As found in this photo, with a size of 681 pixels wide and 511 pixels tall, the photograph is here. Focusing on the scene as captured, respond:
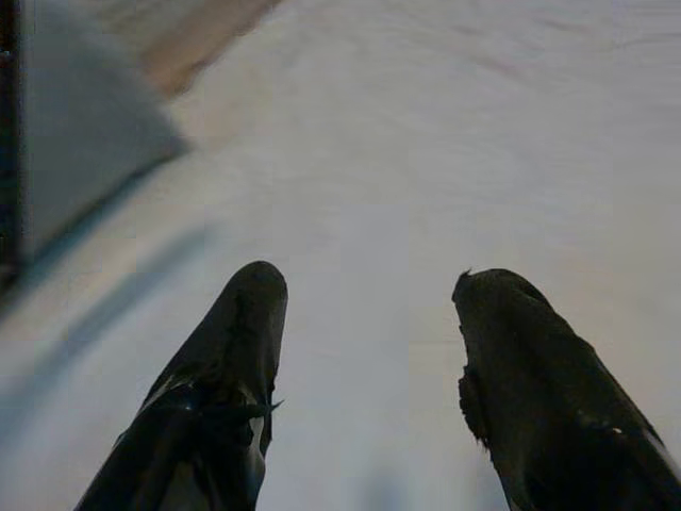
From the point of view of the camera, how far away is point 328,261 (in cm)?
33.5

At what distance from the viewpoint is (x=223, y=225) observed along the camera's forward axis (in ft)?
1.29

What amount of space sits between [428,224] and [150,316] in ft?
0.74

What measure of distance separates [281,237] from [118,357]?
0.15 metres

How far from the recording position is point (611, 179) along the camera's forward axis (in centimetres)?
34.4

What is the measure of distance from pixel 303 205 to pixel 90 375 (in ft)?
0.69

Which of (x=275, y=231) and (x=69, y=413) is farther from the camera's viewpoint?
(x=275, y=231)

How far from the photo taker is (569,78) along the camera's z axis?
1.534 ft

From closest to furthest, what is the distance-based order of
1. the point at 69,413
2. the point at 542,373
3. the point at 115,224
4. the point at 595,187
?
1. the point at 542,373
2. the point at 69,413
3. the point at 595,187
4. the point at 115,224

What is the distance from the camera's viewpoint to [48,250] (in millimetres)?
370

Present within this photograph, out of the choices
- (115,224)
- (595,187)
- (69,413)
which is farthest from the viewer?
(115,224)

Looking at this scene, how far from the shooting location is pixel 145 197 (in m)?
0.45

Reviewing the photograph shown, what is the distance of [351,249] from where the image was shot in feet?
1.12

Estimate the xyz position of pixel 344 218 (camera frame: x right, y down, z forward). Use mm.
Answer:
(3, -28, 370)

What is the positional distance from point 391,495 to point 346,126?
380mm

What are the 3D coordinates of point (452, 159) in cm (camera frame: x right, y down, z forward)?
(10.5, -8.6, 40.4)

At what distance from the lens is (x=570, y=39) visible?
532mm

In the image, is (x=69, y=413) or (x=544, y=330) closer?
(x=544, y=330)

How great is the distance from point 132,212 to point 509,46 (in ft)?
1.63

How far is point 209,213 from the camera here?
41.3cm

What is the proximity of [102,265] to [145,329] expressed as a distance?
0.355 feet

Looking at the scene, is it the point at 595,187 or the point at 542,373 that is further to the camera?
the point at 595,187

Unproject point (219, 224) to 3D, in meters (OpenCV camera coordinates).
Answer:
(-0.112, -0.025, 0.397)
